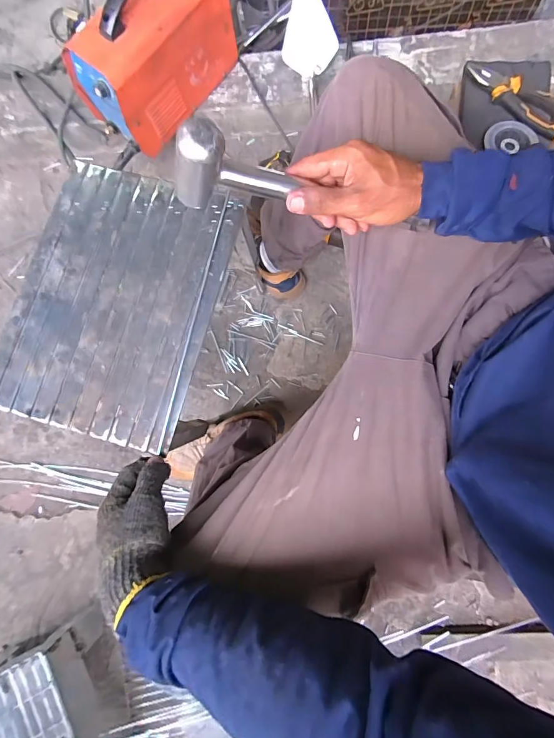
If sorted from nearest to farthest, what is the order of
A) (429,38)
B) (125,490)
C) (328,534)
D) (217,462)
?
1. (328,534)
2. (125,490)
3. (217,462)
4. (429,38)

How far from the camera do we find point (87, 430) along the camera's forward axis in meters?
0.451

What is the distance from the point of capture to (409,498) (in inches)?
14.54

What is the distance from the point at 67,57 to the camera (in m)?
0.629

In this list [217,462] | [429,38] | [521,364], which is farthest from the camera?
[429,38]

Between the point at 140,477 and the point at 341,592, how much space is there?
232 mm

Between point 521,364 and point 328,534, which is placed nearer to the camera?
point 521,364

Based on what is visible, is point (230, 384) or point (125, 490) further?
point (230, 384)

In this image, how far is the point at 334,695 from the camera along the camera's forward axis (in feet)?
0.786

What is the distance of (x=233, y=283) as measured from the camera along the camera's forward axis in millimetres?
856

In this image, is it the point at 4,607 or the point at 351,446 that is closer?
the point at 351,446

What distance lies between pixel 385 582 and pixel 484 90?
0.727 meters

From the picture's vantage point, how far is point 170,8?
60.8 centimetres

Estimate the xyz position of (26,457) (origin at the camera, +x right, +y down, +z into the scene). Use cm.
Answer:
(-56.7, 19.4, 85.6)

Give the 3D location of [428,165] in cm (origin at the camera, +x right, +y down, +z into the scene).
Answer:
(13.6, -18.4, 30.2)

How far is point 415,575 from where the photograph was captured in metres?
0.374

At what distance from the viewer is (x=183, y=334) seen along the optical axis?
45.6 centimetres

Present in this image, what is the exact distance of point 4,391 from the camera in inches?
18.16

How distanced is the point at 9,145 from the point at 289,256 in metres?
0.766

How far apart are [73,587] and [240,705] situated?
0.774 metres

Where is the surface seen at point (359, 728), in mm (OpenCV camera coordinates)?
(48, 202, 226)

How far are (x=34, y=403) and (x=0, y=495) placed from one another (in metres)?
0.560

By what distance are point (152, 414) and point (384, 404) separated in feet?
0.904
